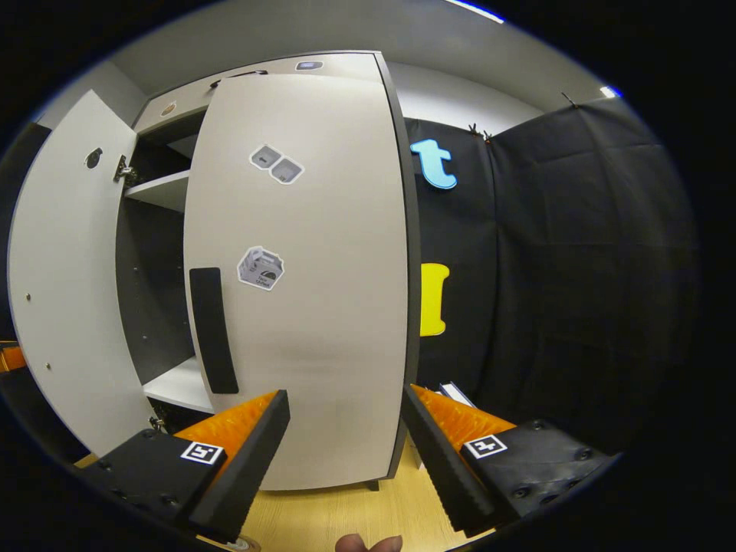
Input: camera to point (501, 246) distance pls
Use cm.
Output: 96.6 centimeters
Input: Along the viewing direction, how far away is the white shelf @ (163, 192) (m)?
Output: 0.318 meters
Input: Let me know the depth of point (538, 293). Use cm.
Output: 77.9 centimeters
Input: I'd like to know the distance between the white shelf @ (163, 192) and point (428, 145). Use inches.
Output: 39.1 inches
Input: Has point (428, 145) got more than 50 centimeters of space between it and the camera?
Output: yes
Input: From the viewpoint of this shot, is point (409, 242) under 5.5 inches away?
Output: no
